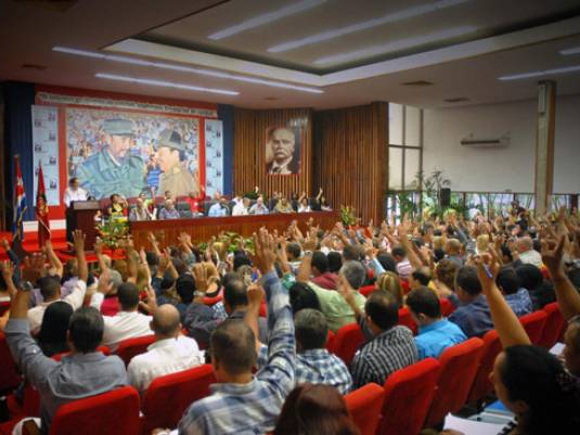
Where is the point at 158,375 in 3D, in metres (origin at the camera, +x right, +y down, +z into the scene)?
(-0.70, 0.84, 2.62)

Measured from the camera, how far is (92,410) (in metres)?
2.06

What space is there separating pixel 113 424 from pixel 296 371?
0.84 metres

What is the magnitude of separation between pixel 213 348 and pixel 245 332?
0.13 m

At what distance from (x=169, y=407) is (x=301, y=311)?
0.84 m

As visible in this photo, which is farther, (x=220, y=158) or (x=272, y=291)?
(x=220, y=158)

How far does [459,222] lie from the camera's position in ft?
27.1

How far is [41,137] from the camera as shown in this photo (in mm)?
10802

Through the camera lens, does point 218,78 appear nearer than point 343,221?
Yes

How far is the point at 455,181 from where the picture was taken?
1578 centimetres

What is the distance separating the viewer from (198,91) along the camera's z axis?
38.9ft

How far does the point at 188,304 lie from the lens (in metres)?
3.86

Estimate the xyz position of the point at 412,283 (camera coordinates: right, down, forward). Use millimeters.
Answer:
(1043, 564, 4237)

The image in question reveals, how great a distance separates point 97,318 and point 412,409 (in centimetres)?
161

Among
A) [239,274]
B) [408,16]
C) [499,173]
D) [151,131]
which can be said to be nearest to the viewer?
[239,274]

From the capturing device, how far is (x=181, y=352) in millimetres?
2721

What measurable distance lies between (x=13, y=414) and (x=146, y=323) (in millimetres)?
1114

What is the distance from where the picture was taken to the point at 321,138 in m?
15.7

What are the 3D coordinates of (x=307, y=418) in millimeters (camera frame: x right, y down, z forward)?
(45, 528, 1304)

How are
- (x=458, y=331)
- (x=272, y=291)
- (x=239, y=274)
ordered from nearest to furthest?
(x=272, y=291) < (x=458, y=331) < (x=239, y=274)

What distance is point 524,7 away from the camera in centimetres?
732

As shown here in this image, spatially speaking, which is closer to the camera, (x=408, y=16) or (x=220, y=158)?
(x=408, y=16)

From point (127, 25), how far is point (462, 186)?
38.9 ft
